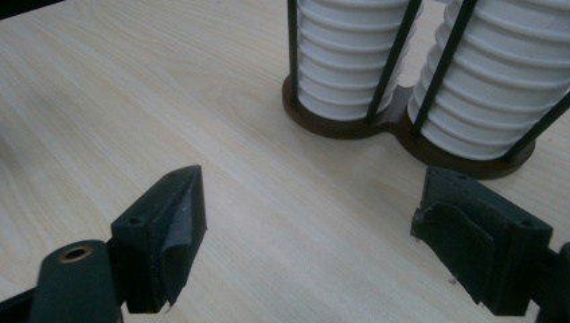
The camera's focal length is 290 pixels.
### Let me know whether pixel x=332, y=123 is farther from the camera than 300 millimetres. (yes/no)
No

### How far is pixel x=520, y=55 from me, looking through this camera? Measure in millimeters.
I'd say 153 millimetres.

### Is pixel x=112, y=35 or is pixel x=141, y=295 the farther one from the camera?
Pixel x=112, y=35 is the more distant one.

